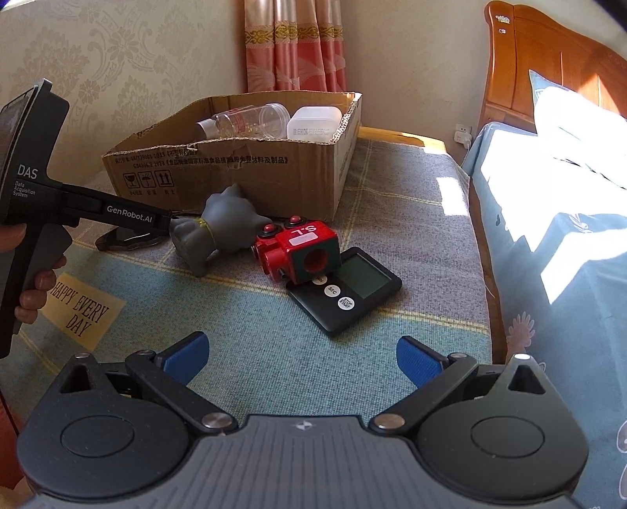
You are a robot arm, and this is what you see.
The spot at <499, 197> is how far from the camera in centimeters?
81.1 centimetres.

Say how far the spot at <499, 197> is from the spot at <383, 49>. (Unit: centimeters)
85.8 centimetres.

Please determine how far apart the spot at <380, 133> and the spot at <120, 471> are. (Unit: centimeters)
50.7 centimetres.

What's the camera depth reading for the spot at <93, 286> in centimeters?
22.0 centimetres.

